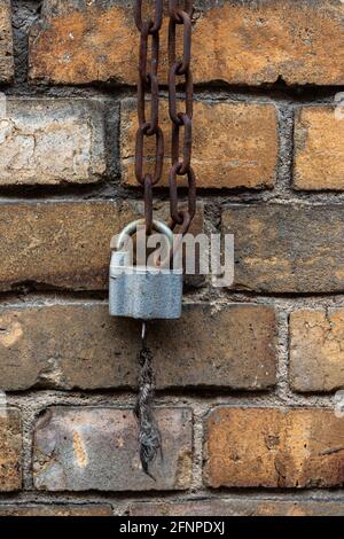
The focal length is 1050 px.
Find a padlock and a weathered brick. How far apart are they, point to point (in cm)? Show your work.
Padlock: pixel (143, 282), depth ≈ 76.2 cm
Weathered brick: pixel (109, 450), depth ≈ 82.0 cm
Difference in the image plane ≈ 13.5 cm
Depth difference = 82.0 − 76.2 = 5.8 cm
Straight-line distance = √(difference in the image plane² + depth difference²) = √(13.5² + 5.8²) = 14.7 cm
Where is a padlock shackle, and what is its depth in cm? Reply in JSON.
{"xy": [134, 228], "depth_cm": 79.9}
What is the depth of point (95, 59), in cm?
81.0
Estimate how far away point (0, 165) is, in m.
0.809
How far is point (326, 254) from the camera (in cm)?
82.2
